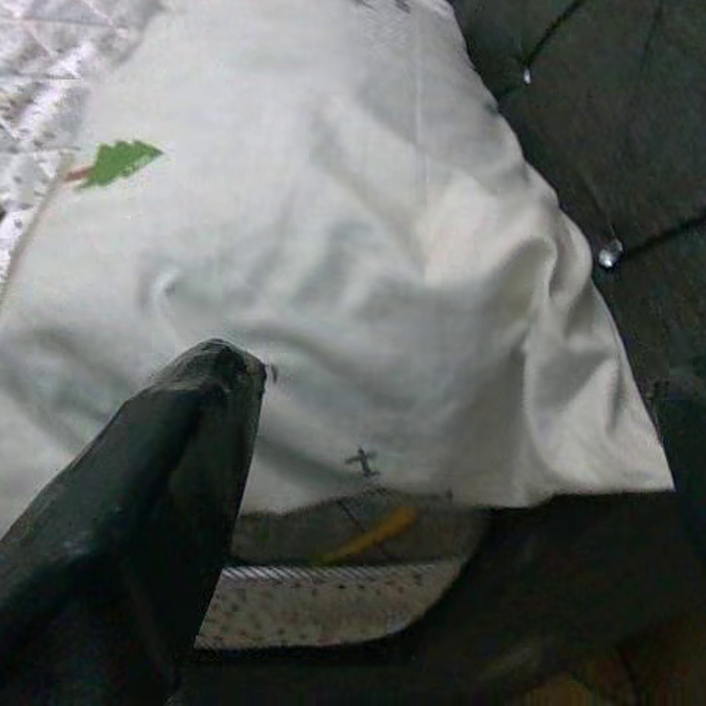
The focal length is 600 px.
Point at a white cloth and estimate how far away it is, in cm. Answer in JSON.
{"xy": [343, 216], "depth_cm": 29.5}
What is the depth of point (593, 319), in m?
0.32
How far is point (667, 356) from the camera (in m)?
0.32
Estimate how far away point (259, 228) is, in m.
0.29
